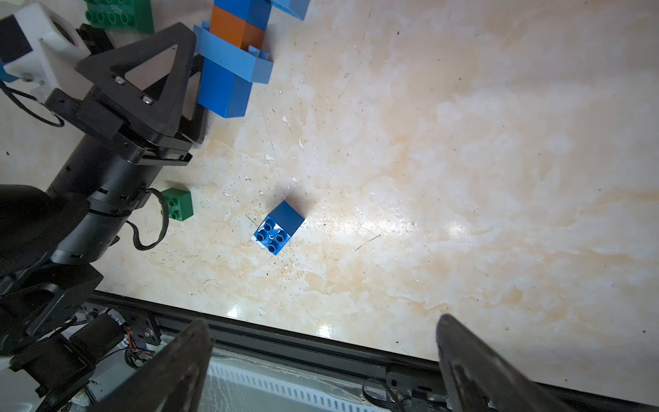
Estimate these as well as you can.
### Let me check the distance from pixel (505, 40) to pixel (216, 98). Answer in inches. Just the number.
9.2

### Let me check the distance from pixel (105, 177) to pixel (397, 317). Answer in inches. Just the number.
12.2

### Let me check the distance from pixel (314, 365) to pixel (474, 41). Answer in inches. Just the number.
15.6

